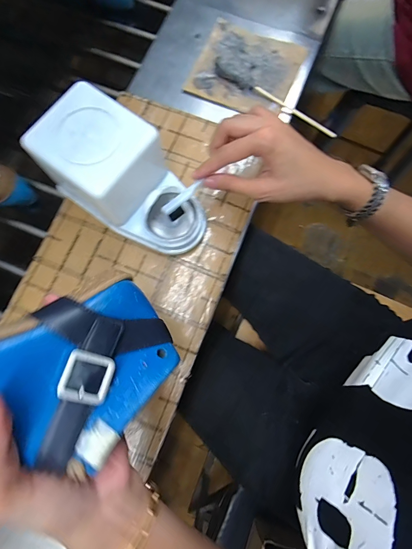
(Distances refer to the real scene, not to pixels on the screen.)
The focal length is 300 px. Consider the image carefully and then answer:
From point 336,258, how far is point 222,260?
976 millimetres

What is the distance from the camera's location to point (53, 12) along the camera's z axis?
0.559m

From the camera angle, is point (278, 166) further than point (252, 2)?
No

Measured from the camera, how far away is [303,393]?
405mm

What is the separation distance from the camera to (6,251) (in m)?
0.435

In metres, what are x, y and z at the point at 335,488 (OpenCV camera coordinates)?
(0.089, 0.146, 0.207)

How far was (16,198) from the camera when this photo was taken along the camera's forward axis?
0.420m

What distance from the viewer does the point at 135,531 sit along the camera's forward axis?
214mm

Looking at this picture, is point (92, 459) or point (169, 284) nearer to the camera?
point (92, 459)

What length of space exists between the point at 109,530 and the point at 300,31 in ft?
2.120

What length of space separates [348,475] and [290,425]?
0.648ft

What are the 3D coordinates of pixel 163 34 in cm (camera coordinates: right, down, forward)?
(-6.5, -36.9, 46.6)

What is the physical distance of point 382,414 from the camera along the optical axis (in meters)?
0.219

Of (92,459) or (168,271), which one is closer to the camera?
(92,459)

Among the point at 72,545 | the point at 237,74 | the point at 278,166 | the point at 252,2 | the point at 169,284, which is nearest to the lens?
the point at 72,545

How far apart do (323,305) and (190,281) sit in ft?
0.726

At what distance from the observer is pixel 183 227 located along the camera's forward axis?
0.365 meters

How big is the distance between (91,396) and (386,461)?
0.193m

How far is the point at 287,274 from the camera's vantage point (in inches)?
19.16

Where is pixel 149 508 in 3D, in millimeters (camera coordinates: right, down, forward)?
(-42, 174, 226)

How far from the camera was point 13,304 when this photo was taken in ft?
1.219

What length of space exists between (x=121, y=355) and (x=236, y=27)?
1.686 feet

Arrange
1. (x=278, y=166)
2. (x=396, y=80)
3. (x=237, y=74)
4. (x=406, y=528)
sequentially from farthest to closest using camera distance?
(x=396, y=80) → (x=237, y=74) → (x=278, y=166) → (x=406, y=528)
